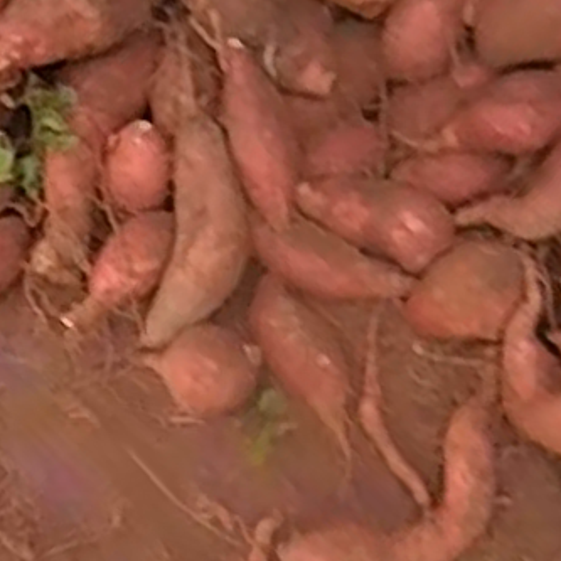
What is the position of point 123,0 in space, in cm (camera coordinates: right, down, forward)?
(-9.5, -16.7, 64.5)

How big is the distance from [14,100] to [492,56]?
29.4 cm

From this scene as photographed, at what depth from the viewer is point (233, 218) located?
63.3cm

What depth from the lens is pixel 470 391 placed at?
2.153ft

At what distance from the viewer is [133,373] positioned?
0.64 metres

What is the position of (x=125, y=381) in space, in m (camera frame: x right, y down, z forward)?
(-0.096, 0.063, 0.644)

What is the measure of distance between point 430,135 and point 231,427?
224 millimetres

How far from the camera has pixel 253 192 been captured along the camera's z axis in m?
0.64

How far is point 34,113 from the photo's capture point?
65.5cm

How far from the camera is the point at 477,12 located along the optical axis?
2.106 ft

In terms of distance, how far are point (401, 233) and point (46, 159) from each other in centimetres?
22.6

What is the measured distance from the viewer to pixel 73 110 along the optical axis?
66.5 cm

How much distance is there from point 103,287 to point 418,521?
234mm

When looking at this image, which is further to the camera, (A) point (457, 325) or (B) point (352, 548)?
(A) point (457, 325)

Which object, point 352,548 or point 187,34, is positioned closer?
point 352,548

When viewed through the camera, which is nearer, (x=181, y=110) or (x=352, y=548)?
(x=352, y=548)

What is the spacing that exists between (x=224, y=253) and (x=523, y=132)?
0.637 ft

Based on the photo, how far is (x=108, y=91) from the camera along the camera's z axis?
2.197 ft

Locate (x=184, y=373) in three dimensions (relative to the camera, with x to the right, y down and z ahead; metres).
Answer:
(-0.058, 0.055, 0.623)

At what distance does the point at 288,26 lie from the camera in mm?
644

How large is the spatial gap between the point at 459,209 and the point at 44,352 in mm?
278
